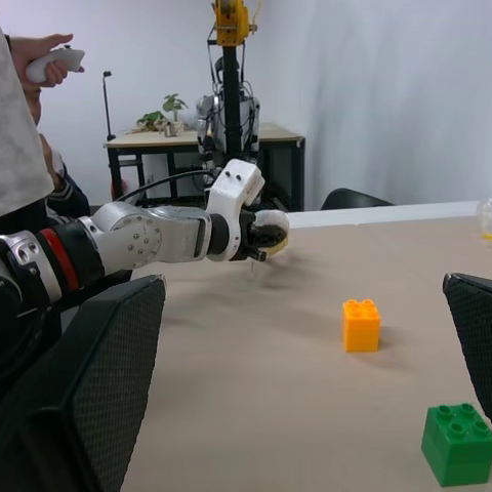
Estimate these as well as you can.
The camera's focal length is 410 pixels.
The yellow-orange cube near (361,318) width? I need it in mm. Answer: My estimate is 34mm.
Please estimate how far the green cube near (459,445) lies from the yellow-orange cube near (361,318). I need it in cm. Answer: Looks like 15cm.
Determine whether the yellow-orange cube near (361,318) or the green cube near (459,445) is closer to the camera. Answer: I'd say the green cube.
